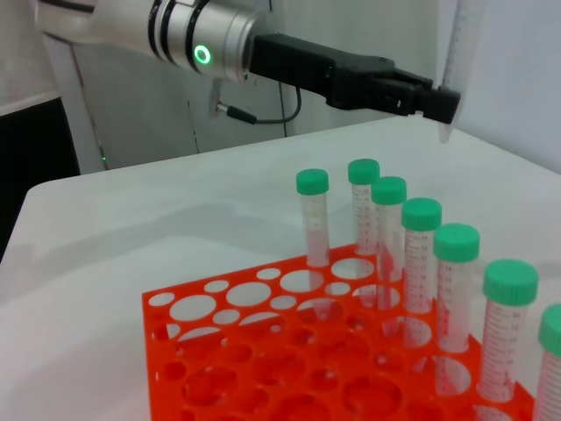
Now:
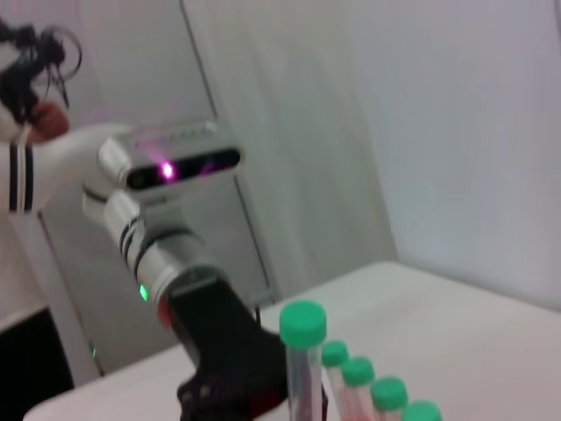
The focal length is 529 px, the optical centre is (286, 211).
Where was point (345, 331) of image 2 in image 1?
hidden
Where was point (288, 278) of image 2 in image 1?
[307, 122]
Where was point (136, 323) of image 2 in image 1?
[147, 137]
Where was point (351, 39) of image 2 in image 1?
out of view
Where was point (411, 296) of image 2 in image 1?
[441, 149]
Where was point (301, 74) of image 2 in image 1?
out of view
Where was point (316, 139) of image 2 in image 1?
out of view
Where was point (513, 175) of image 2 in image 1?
out of view
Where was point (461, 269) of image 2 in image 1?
[501, 132]
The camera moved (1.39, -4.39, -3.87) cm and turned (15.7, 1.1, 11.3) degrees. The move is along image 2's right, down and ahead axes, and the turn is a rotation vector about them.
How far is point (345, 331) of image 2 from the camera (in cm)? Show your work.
Match in image 1: hidden, so can't triangulate
Depth by eye ≈ 70.6 cm
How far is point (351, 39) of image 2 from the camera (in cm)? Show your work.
Match in image 1: out of view, so can't triangulate
Depth by eye ≈ 82.5 cm
